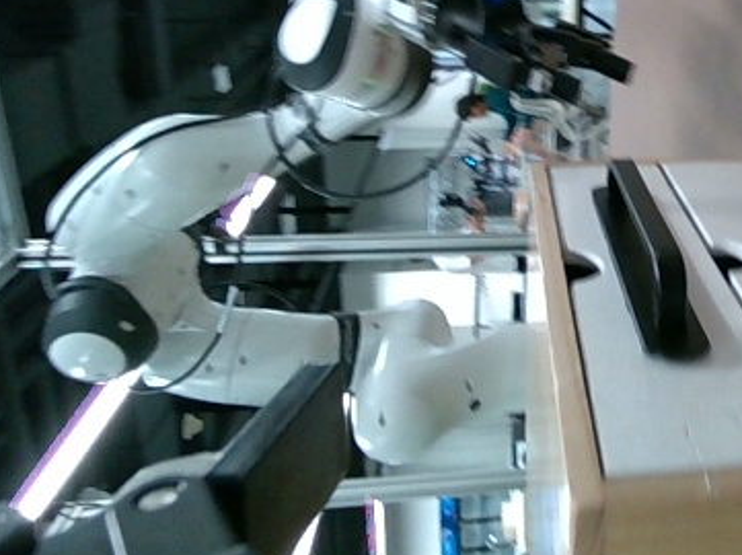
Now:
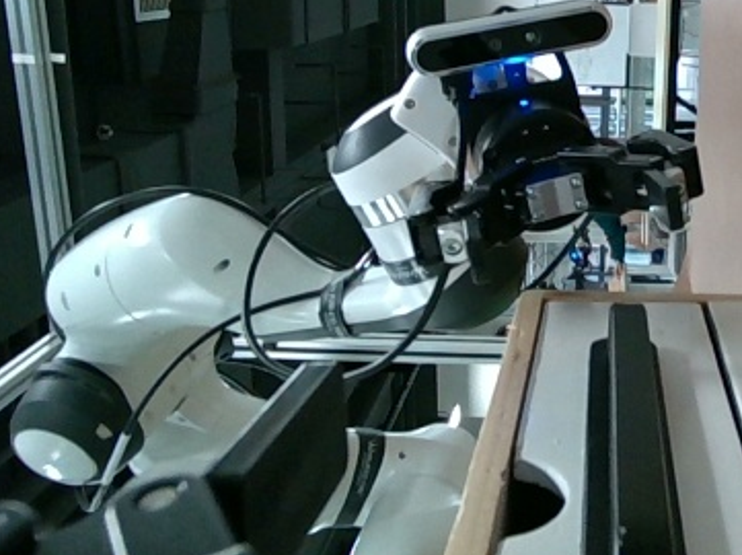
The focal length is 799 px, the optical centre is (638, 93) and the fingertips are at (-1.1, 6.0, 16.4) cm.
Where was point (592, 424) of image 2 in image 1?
[606, 230]
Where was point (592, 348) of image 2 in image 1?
[593, 192]
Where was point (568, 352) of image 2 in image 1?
[577, 195]
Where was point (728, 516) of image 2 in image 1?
[701, 273]
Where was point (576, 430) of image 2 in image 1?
[596, 235]
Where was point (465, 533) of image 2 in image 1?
[550, 283]
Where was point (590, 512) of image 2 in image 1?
[623, 269]
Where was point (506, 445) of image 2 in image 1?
[557, 242]
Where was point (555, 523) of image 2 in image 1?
[601, 277]
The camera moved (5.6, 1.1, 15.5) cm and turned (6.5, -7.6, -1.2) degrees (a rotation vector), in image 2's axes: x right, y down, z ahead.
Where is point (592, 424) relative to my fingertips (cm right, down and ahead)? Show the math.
Same point in image 1: (606, 230)
Lens distortion: small
With the camera's turn undone = (606, 230) rotated by (-6.5, 7.6, 1.2) degrees = (709, 327)
Disparity in x = 709 − 592 = 117 px
Pixels from centre = 709 − 638 = 71 px
Depth = (focal length × move right − pixels from centre × move ahead) / disparity = (799 × 5.6 − 71 × 15.5) / 117 = (4474.4 − 1100.5) / 117 = 3373.9 / 117 = 28.8 cm
Right of the camera = (x − centre x) × depth / focal length = (592 − 638) × 28.8 / 799 = -1.7 cm
Down from the camera = (y − centre y) × depth / focal length = (424 − 93) × 28.8 / 799 = 11.9 cm
Offset = (right, down, depth) − fingertips = (-1.7, 11.9, 28.8) − (-1.1, 6.0, 16.4) = (-0.6, 5.9, 12.4) cm
Between the fingers? no
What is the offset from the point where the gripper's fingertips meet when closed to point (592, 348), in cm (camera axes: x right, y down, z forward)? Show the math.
Same point in image 1: (593, 192)
Lens distortion: small
With the camera's turn undone = (593, 192) rotated by (-6.5, 7.6, 1.2) degrees = (696, 286)
Disparity in x = 696 − 592 = 104 px
Pixels from centre = 696 − 638 = 58 px
Depth = (focal length × move right − pixels from centre × move ahead) / disparity = (799 × 5.6 − 58 × 15.5) / 104 = (4474.4 − 899) / 104 = 3575.4 / 104 = 34.4 cm
Right of the camera = (x − centre x) × depth / focal length = (592 − 638) × 34.4 / 799 = -2.0 cm
Down from the camera = (y − centre y) × depth / focal length = (348 − 93) × 34.4 / 799 = 11.0 cm
Offset = (right, down, depth) − fingertips = (-2.0, 11.0, 34.4) − (-1.1, 6.0, 16.4) = (-0.9, 5.0, 18.0) cm
Between the fingers? no
